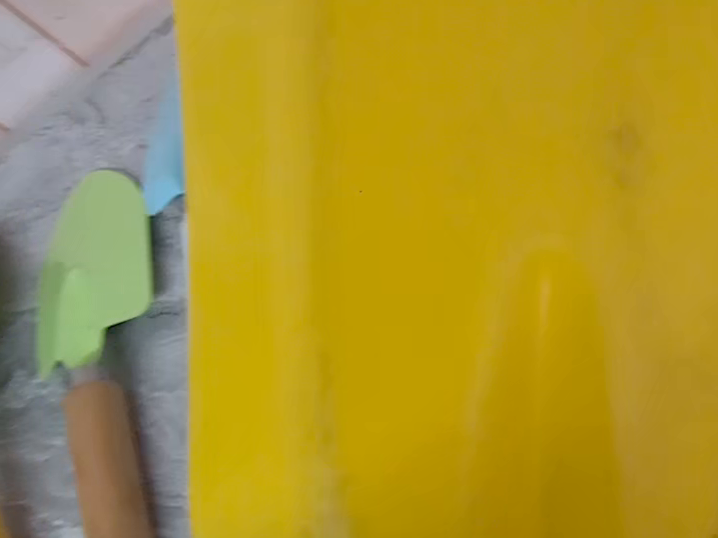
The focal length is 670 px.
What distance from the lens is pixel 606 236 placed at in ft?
0.195

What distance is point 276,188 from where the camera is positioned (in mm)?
67

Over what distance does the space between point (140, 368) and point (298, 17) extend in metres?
0.277

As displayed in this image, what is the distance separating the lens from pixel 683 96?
60mm

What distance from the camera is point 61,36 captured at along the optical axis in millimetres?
430

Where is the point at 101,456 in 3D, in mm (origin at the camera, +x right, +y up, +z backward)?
(-98, -71, -285)

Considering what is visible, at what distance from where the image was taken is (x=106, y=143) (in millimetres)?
379

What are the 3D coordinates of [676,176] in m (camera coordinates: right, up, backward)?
(0.030, 0.008, -0.060)

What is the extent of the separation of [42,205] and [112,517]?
17.7cm

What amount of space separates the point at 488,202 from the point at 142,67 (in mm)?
352

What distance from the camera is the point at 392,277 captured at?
0.063 m

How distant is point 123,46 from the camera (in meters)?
0.427

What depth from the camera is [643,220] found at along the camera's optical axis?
60 millimetres

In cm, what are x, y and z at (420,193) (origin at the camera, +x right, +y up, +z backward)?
(0.6, 0.6, -6.2)

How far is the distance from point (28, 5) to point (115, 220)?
138 mm

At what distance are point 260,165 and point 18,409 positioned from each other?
33.0cm

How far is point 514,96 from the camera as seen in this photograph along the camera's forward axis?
0.201ft

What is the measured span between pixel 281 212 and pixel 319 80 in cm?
1.2
